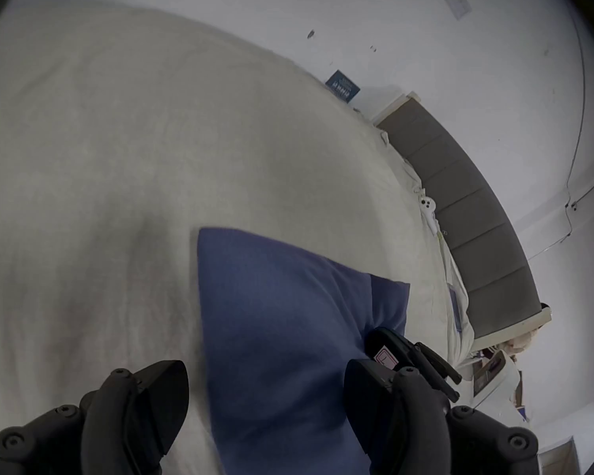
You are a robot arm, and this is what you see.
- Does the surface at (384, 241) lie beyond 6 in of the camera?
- Yes.
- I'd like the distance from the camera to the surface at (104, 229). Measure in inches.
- Around 3.8 in.
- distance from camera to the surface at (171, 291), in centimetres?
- Around 11.0 cm.
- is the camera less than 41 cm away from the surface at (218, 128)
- Yes.
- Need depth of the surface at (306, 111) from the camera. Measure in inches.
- Around 16.6 in.
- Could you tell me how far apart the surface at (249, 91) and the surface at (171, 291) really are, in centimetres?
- Around 33.0 cm.
